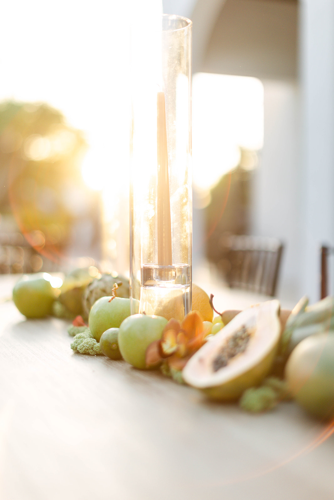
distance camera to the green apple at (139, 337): 78.7 centimetres.
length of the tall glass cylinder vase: 42.7 centimetres.
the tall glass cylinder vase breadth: 8.2 centimetres.
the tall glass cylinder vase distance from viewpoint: 86.1 centimetres.
